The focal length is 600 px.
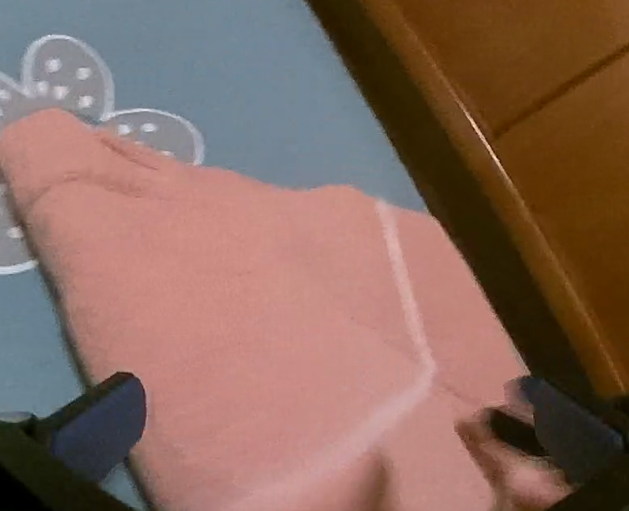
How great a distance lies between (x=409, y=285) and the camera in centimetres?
32.3

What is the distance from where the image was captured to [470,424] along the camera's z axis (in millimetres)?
283

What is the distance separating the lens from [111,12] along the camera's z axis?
33.1cm

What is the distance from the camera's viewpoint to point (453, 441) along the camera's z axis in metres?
0.269

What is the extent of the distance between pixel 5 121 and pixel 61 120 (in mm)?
34

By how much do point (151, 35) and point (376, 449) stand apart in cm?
27.6

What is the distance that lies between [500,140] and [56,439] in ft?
1.505

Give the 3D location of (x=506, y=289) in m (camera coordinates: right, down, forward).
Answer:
(0.164, 0.029, 0.494)

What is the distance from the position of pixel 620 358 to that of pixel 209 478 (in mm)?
406

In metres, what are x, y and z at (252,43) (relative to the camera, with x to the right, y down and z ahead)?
(-0.048, -0.159, 0.430)

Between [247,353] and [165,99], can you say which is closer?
[247,353]

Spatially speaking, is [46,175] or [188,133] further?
[188,133]

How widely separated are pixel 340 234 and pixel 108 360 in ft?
0.497

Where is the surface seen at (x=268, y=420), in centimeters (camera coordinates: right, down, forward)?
(-1.7, 6.1, 21.4)

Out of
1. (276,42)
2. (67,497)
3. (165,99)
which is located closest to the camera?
(67,497)

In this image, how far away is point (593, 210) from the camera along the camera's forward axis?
0.460m

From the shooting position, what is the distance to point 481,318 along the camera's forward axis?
344 millimetres

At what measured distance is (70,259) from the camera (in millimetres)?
214

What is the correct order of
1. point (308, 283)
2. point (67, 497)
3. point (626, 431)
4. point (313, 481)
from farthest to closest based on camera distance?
point (308, 283), point (313, 481), point (626, 431), point (67, 497)

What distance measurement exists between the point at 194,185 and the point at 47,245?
0.078 metres

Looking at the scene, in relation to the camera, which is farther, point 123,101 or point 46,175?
point 123,101

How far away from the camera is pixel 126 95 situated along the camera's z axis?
0.310 meters

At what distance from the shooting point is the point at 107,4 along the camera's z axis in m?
0.331
